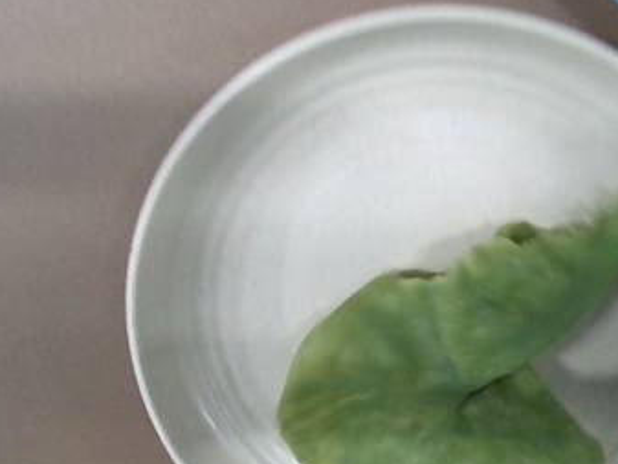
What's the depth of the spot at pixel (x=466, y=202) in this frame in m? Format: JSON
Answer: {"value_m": 0.221}
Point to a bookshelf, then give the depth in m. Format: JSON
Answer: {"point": null, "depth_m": null}
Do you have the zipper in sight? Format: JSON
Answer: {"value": false}
